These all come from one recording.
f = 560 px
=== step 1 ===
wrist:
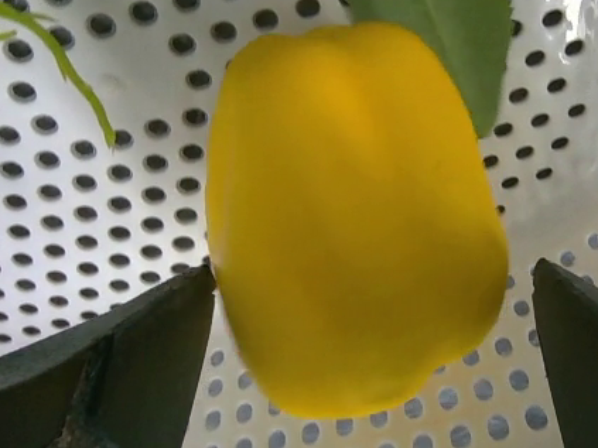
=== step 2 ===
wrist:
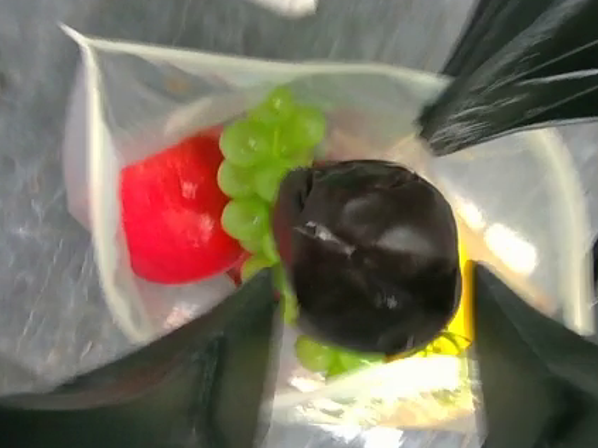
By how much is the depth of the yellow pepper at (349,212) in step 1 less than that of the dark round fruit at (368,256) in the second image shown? 25 mm
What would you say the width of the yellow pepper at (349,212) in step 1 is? approximately 67 mm
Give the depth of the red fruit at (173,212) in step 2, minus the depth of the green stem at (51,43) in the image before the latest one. 81 mm
